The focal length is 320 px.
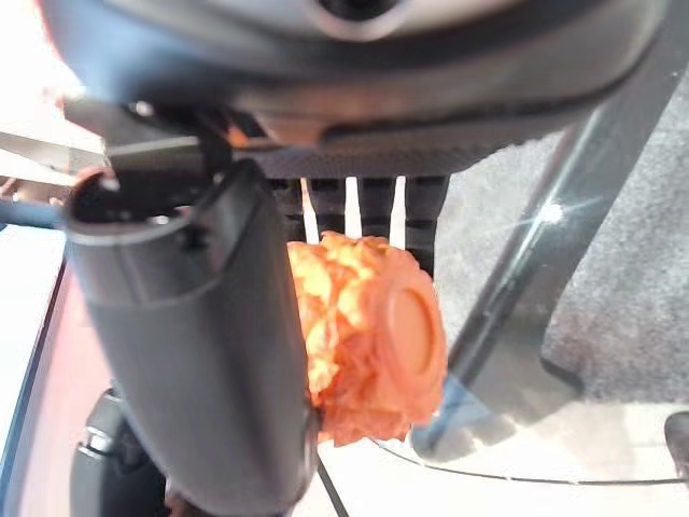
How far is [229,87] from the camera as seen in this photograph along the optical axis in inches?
1.85

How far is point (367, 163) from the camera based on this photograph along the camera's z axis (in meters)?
0.075

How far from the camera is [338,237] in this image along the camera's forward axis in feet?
0.405

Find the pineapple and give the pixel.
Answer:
(373, 343)

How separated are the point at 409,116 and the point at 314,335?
0.226 ft

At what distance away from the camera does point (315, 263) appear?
0.112 metres

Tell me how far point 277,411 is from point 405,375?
57 mm

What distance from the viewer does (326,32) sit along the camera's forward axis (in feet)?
0.136

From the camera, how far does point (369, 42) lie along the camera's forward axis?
0.042m

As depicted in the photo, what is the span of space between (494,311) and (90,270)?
28.9cm

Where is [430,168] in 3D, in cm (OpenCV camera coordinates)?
(2.2, -2.4, 7.9)

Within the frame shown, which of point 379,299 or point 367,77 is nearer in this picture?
point 367,77

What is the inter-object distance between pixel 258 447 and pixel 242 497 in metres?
0.014

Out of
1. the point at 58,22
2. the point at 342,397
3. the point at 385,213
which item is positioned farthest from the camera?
the point at 385,213

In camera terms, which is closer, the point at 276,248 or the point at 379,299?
the point at 276,248

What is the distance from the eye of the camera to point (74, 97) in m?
0.048

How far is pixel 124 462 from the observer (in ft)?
0.475

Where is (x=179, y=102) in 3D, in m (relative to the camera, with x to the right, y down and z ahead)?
(-0.024, -0.025, 0.048)
